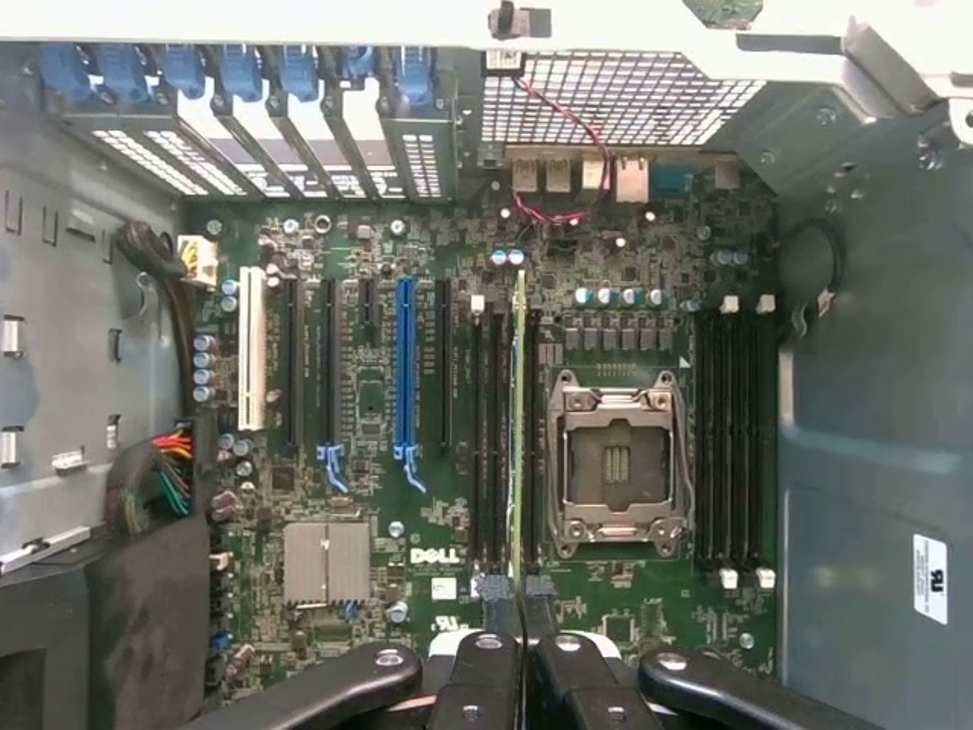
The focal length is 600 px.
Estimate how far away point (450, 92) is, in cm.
22.1
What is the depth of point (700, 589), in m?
0.332
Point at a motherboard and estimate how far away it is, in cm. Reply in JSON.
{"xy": [461, 394], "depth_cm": 32.8}
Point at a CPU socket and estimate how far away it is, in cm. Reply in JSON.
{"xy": [616, 479], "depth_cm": 32.9}
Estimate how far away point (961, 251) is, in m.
0.207
